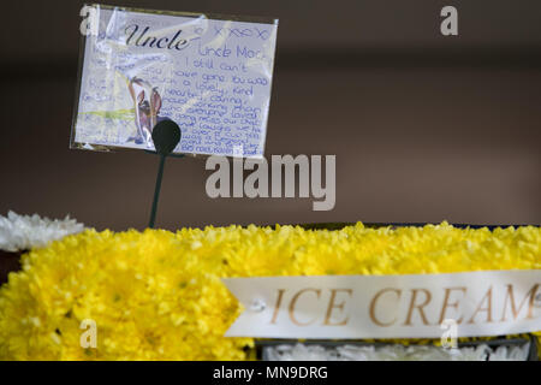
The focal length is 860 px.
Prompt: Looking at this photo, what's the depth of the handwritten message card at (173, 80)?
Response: ~57.6 centimeters

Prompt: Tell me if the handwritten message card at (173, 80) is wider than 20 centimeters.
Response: nope

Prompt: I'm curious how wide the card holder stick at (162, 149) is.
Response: ~2.2 centimeters

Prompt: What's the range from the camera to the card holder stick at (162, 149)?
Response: ~51.9 centimeters

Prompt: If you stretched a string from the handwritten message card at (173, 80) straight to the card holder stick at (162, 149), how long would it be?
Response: ~7.5 centimeters

